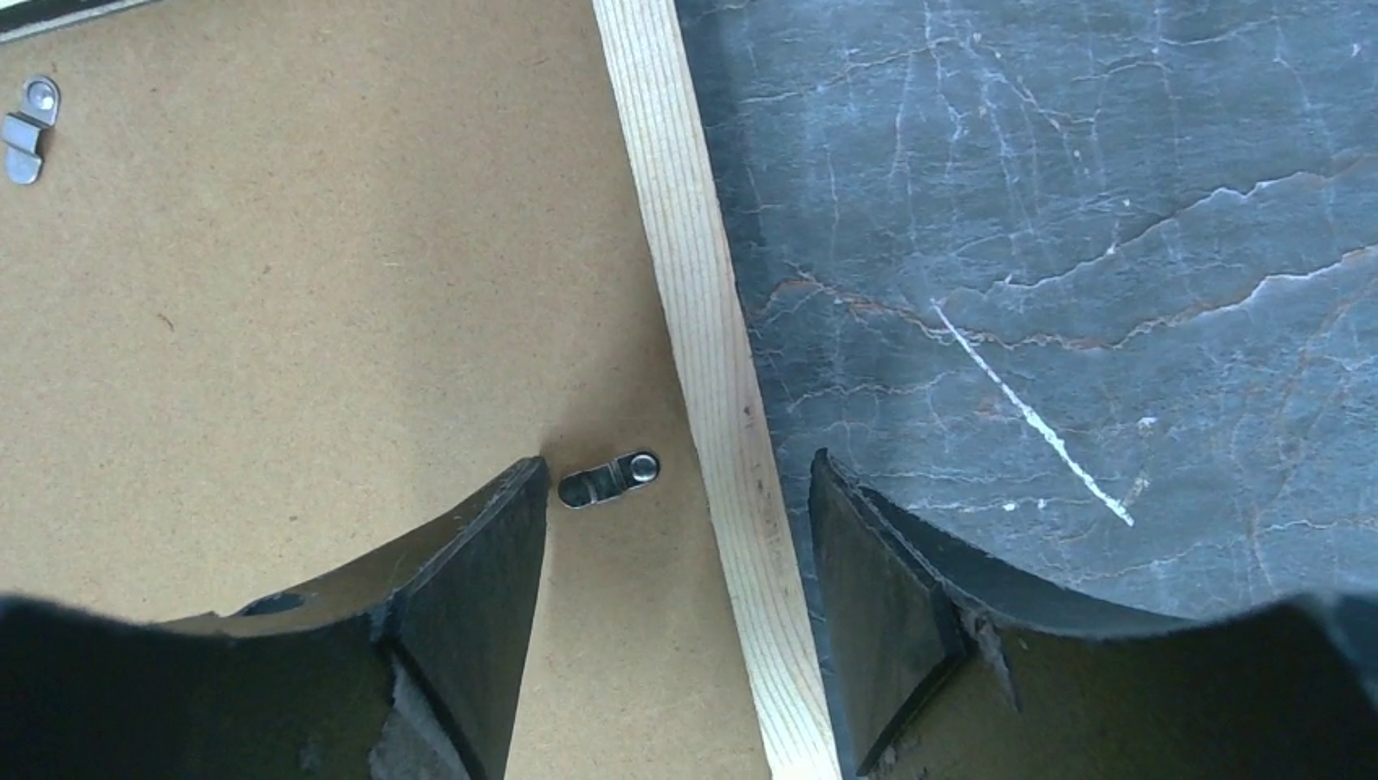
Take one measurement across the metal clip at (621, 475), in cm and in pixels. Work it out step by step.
Real span: about 2.5 cm
Edges: (559, 497), (659, 463)
Apparent span = sqrt((659 - 559)^2 + (497 - 463)^2) = 106 px
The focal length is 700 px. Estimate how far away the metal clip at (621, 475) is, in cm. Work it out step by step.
Depth = focal length * real span / apparent span = 700 * 2.5 / 106 = 16.5 cm
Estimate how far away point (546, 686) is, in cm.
17.3
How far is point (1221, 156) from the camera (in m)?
0.15
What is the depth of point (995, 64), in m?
0.15
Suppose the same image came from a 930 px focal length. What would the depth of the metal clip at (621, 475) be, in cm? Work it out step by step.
Depth = focal length * real span / apparent span = 930 * 2.5 / 106 = 21.9 cm
